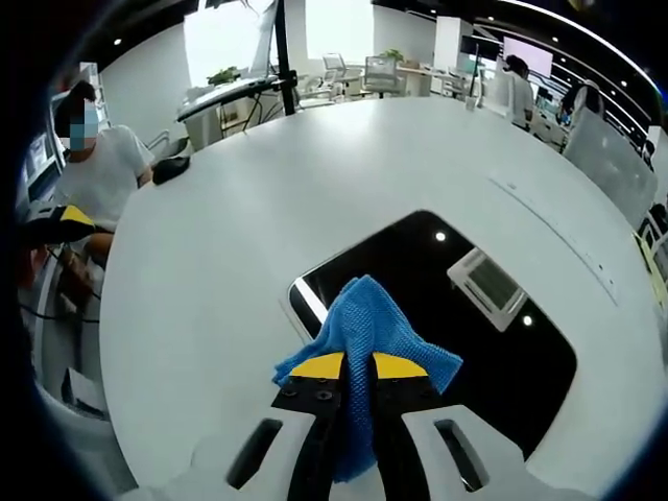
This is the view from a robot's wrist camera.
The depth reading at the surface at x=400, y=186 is 25.3cm.
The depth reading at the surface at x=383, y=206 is 23.0cm.
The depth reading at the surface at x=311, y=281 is 17.2cm.
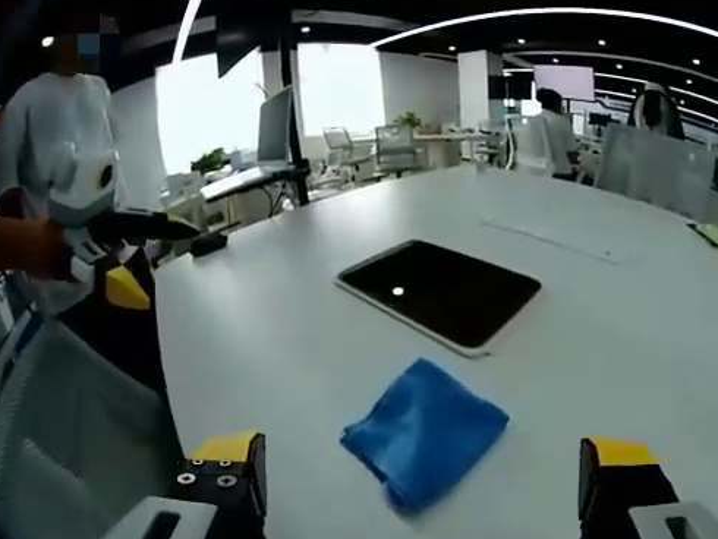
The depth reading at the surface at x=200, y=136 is 379.3cm.
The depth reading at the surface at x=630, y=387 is 17.7cm.
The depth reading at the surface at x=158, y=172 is 354.0cm.
